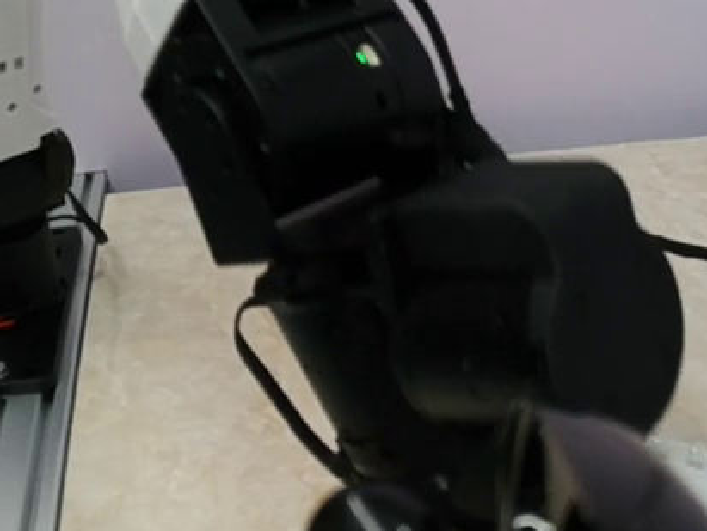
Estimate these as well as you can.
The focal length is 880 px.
Question: how much farther is the spot at column 331, row 298 compared to the spot at column 563, row 183
I need it in mm.
Answer: With the spot at column 563, row 183 set to zero depth, the spot at column 331, row 298 sits at 47 millimetres.

Question: From the camera's point of view, is the spot at column 396, row 143 or the spot at column 456, row 222 farther away?
Answer: Of the spot at column 456, row 222 and the spot at column 396, row 143, the one sitting further away is the spot at column 396, row 143.

Question: Find the depth of the spot at column 700, row 380. I need it in mm.
Answer: The estimated depth of the spot at column 700, row 380 from the camera is 518 millimetres.

Question: Report the depth value at the spot at column 62, row 368. I need it in mm.
Answer: Judging by eye, the spot at column 62, row 368 is 550 millimetres from the camera.

Question: I want to know how far the spot at column 327, row 253 is from the camera. I need it in mm.
Answer: The distance between the camera and the spot at column 327, row 253 comes out to 246 millimetres.

Question: Please give distance of the spot at column 396, row 143 from the spot at column 563, row 183. I need it in mm.
Answer: The estimated distance from the spot at column 563, row 183 to the spot at column 396, row 143 is 67 millimetres.

Question: How far is the spot at column 331, row 298 away from the spot at column 327, row 253? I need it in mm.
Answer: In the real scene, the spot at column 331, row 298 and the spot at column 327, row 253 are separated by 15 millimetres, point to point.

